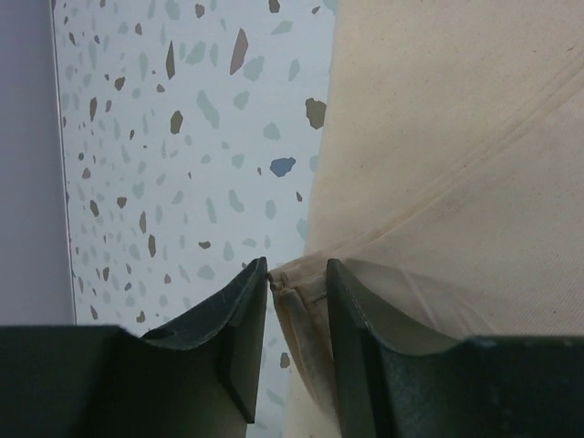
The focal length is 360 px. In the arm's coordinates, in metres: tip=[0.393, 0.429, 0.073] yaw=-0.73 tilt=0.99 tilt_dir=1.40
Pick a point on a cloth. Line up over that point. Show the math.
Cloth: at (449, 182)
Going straight down, the gripper lands at: (315, 263)
Gap right in the picture ≈ 0.050 m
Gap up in the picture ≈ 0.035 m
Picture right, in the arm's axes = (cos(yaw), sin(yaw)) = (cos(-0.73), sin(-0.73)) = (0.745, -0.667)
Picture up, in the arm's axes = (-sin(yaw), cos(yaw)) = (0.667, 0.745)
Move = gap right · picture right + gap up · picture up = 0.050 · (0.745, -0.667) + 0.035 · (0.667, 0.745) = (0.061, -0.007) m
New position = tip + move = (0.393, 0.429) + (0.061, -0.007) = (0.454, 0.422) m
Length of the move = √(0.061² + (-0.007)²) = 0.061 m
Lined up already (within 0.02 m)? 0.061 ≥ 0.02, so no
